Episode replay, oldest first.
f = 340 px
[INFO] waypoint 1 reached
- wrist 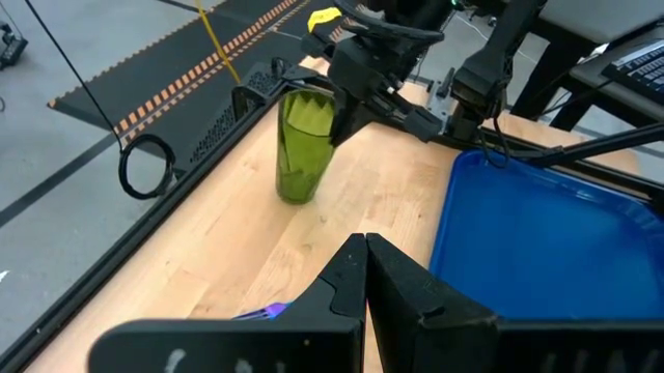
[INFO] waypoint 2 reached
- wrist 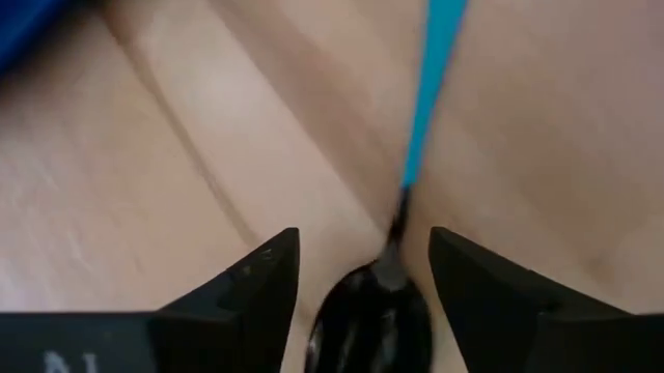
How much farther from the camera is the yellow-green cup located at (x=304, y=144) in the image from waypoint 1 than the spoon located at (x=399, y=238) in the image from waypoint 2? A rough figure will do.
291 millimeters.

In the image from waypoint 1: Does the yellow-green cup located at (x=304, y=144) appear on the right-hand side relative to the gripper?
Nope.

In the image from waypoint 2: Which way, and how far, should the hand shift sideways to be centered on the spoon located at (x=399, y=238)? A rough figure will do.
Right 14 millimeters.

